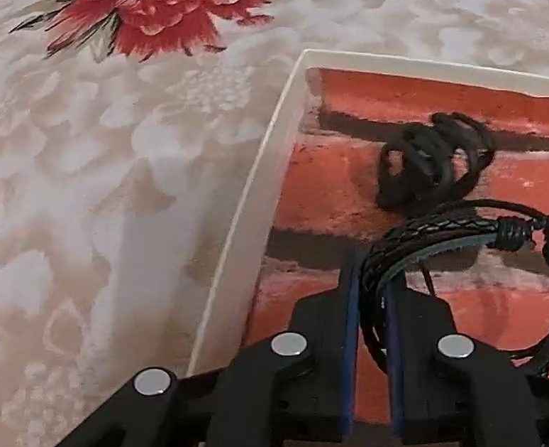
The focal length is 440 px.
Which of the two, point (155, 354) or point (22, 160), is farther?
point (22, 160)

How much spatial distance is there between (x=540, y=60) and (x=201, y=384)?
0.304 metres

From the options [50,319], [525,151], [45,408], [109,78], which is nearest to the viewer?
[45,408]

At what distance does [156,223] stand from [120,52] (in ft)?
0.577

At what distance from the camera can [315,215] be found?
0.193 meters

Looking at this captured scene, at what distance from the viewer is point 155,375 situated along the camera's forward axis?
0.074m

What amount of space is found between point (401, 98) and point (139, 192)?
14.7cm

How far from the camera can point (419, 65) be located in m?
0.212

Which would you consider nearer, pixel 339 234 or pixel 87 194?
pixel 339 234

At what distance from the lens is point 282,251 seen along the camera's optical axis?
18.3 centimetres

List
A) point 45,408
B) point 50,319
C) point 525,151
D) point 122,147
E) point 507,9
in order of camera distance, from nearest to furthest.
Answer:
point 45,408, point 50,319, point 525,151, point 122,147, point 507,9

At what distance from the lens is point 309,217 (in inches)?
7.57

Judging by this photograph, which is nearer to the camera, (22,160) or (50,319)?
(50,319)

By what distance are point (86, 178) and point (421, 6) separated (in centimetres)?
28.9

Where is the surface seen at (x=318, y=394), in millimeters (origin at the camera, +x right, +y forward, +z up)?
(6, 71, -29)

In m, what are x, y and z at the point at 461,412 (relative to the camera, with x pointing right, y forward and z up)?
(0.029, 0.064, -0.033)

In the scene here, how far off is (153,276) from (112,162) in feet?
0.257

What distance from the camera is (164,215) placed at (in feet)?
0.657

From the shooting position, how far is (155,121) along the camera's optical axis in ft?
0.802

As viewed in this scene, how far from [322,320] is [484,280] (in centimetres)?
10.6

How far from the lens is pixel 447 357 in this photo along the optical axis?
0.071 meters

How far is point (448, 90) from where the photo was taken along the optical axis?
216 millimetres

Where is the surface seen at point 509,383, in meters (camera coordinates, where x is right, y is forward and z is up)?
(0.037, 0.062, -0.028)
